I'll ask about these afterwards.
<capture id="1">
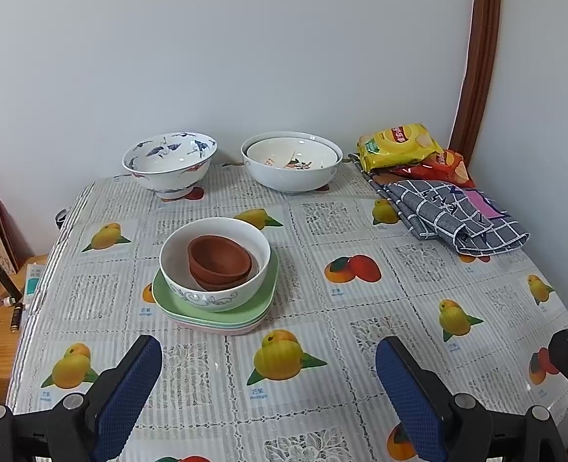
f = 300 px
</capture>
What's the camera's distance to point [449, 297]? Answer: 38.9 centimeters
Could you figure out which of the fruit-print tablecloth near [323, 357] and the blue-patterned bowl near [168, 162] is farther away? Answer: the blue-patterned bowl
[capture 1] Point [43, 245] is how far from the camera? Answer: 64.3 centimeters
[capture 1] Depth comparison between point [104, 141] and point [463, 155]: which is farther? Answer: point [463, 155]
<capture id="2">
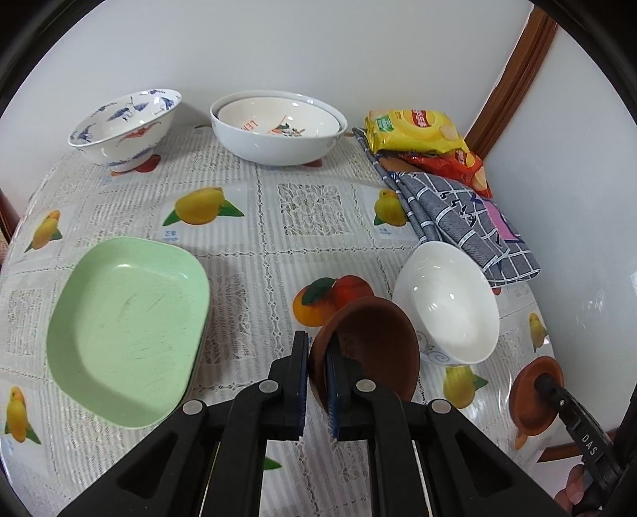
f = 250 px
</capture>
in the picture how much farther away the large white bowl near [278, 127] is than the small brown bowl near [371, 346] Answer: 21.6 centimeters
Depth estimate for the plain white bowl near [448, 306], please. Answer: 24.4 centimeters
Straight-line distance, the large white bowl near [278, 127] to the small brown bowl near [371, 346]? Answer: 37.5 centimeters
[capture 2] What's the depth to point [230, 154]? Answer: 31.3 centimeters
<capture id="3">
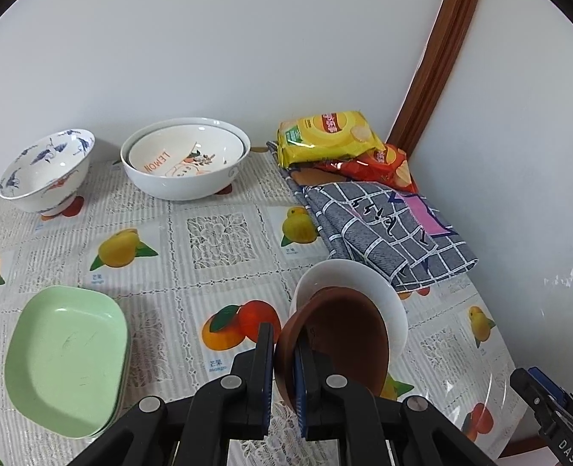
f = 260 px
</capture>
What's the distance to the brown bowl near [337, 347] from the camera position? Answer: 13.3 centimeters
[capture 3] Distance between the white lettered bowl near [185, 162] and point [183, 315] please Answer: 27.0 centimeters
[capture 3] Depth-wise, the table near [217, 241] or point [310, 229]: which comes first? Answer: the table near [217, 241]
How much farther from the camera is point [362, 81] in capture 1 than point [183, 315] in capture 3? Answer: 38.1 centimeters
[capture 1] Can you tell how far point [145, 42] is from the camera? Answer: 47.0 centimeters
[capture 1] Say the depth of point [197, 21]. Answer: 47.5 centimeters
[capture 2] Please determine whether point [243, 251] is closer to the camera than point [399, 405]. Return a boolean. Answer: false
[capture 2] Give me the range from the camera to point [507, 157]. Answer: 42.8 centimeters
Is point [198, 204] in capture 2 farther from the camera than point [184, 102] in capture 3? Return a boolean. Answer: false
